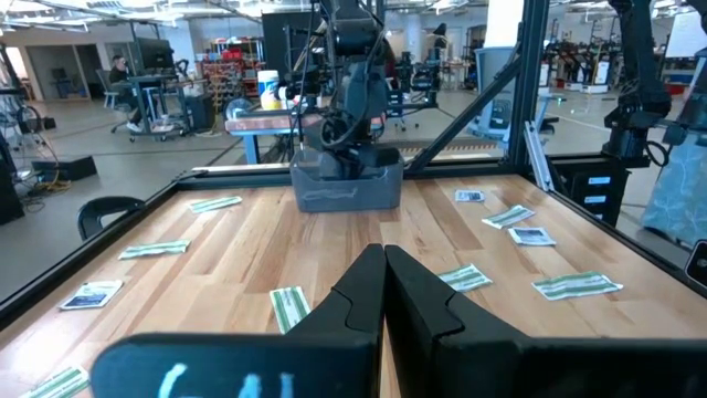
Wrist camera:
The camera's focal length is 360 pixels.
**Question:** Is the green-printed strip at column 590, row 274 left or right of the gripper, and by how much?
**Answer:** Right by 265 mm.

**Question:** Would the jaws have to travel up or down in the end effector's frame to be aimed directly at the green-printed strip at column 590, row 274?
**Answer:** Down.

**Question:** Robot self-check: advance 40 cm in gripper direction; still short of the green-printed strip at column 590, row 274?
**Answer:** No.

